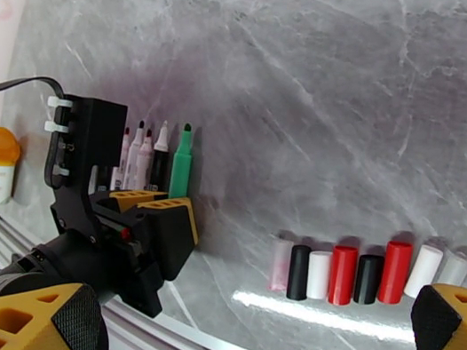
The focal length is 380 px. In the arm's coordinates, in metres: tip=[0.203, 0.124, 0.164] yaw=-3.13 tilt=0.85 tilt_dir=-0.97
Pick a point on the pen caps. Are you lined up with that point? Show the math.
Pen caps: at (360, 271)
Going straight down, the gripper lands at: (389, 245)
Offset right in the image ≈ -0.019 m
Offset up in the image ≈ -0.018 m
Image right, in the arm's axes = (cos(yaw), sin(yaw)) = (cos(-3.13), sin(-3.13)) = (-1.000, -0.012)
Image up, in the arm's axes = (-sin(yaw), cos(yaw)) = (0.012, -1.000)
Move = offset right × image right + offset up × image up = -0.019 × (-1.000, -0.012) + (-0.018) × (0.012, -1.000) = (0.019, 0.018) m
Target = tip + move = (0.203, 0.124) + (0.019, 0.018) = (0.222, 0.142) m
Distance to move = √(0.019² + 0.018²) = 0.026 m
Lined up (within 0.02 m)? 0.026 ≥ 0.02, so no
